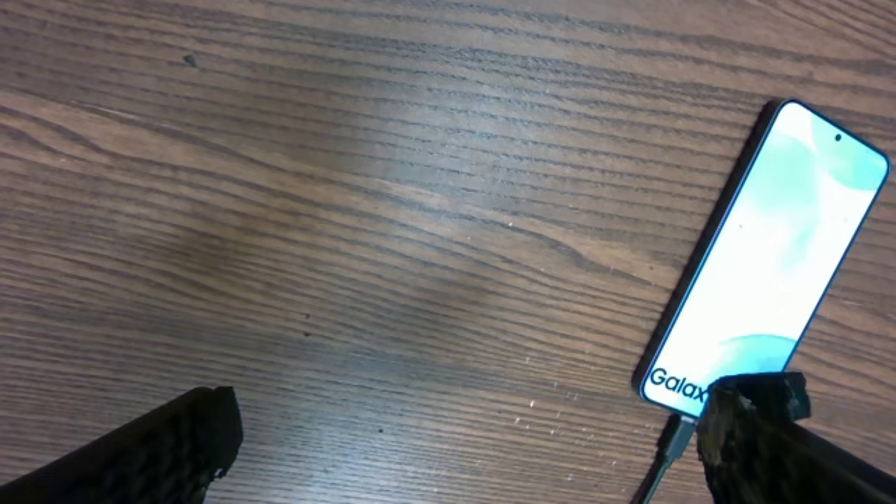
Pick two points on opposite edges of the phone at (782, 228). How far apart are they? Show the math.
Physical span ≈ 15.7 cm
Endpoints: (689, 415), (835, 123)
Span in pixels = sqrt((835 - 689)^2 + (415 - 123)^2) = 326 px
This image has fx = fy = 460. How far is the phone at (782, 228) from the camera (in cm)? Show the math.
Depth = focal length * physical span / span in pixels = 460 * 15.7 / 326 = 22.2 cm
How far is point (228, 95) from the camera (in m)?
0.172
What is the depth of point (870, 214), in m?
0.238
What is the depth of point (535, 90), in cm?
19.3
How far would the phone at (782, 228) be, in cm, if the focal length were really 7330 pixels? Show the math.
Depth = focal length * physical span / span in pixels = 7330 * 15.7 / 326 = 353.0 cm
